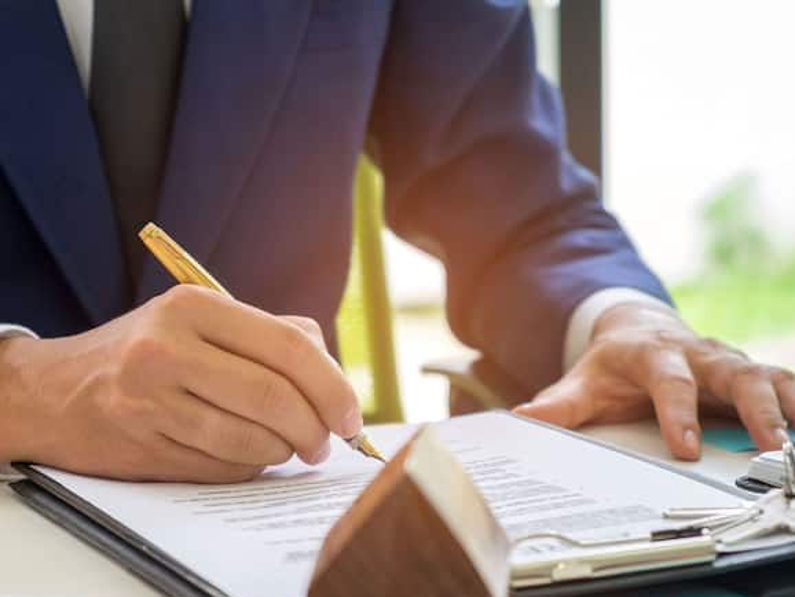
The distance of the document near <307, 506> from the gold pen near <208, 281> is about 131mm.
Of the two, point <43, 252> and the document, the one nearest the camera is the document.
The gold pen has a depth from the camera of 841mm.
